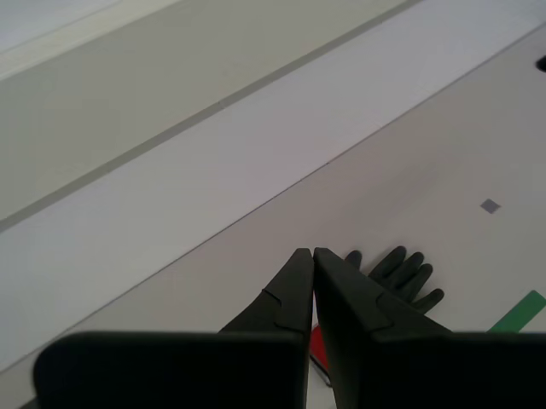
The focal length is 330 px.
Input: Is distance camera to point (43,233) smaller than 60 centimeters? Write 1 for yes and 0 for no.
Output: 1
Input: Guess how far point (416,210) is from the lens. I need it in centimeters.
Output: roughly 56.4 centimeters
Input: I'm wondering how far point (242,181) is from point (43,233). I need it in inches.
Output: roughly 11.5 inches
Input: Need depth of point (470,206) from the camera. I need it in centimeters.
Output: roughly 55.2 centimeters
